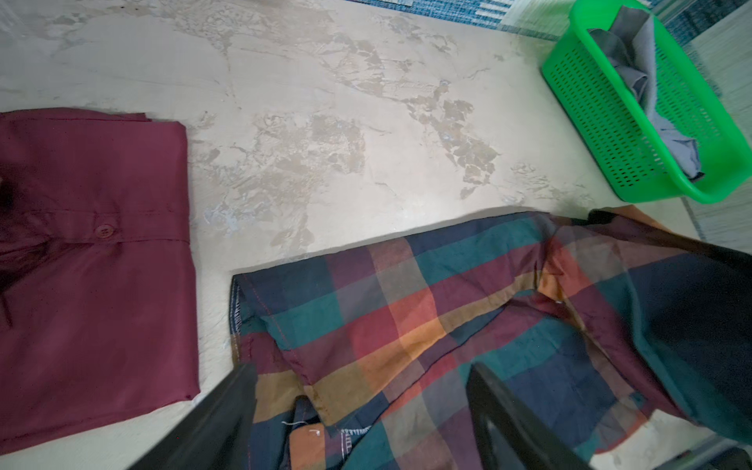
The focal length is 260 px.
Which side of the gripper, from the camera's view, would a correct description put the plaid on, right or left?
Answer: Right.
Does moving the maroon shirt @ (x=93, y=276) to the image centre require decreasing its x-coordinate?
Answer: No.
